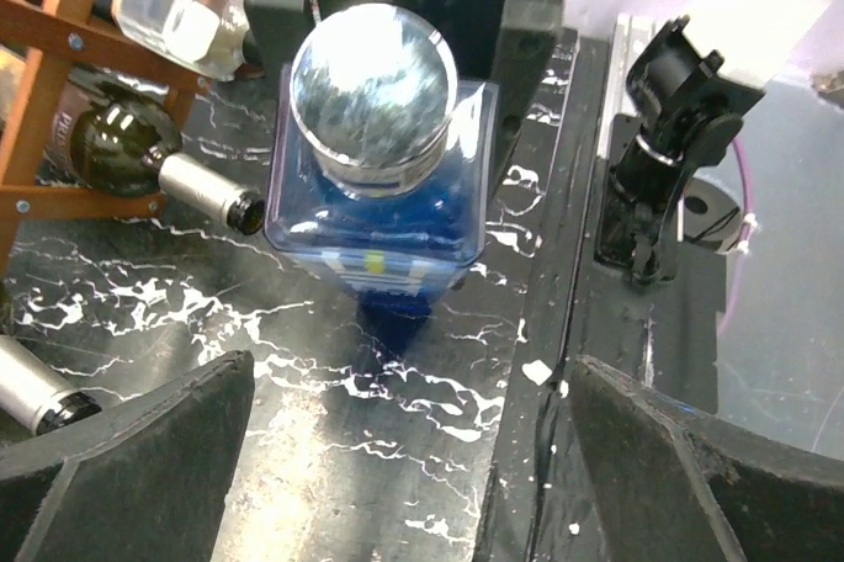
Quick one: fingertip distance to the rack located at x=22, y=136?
30.5 cm
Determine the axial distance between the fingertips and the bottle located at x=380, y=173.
0.8 cm
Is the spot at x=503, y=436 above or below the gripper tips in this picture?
below
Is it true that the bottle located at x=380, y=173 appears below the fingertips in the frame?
no
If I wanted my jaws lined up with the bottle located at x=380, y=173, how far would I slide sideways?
0.5 cm left
